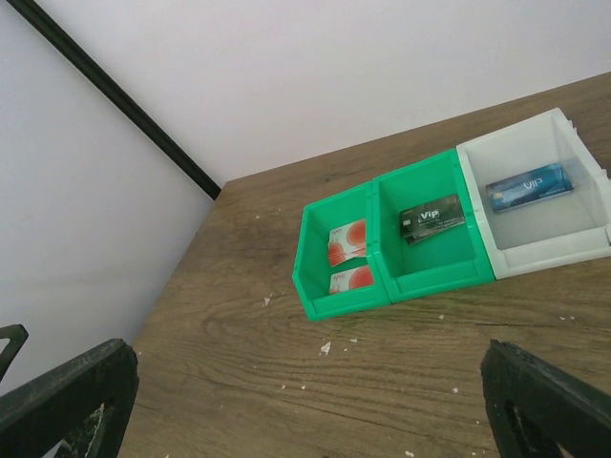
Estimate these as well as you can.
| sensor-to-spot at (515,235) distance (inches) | 18 |
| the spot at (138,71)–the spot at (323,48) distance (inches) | 17 |
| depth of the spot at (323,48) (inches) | 25 |
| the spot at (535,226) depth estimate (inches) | 17 |
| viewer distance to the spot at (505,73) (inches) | 23 |
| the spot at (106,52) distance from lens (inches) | 32 |
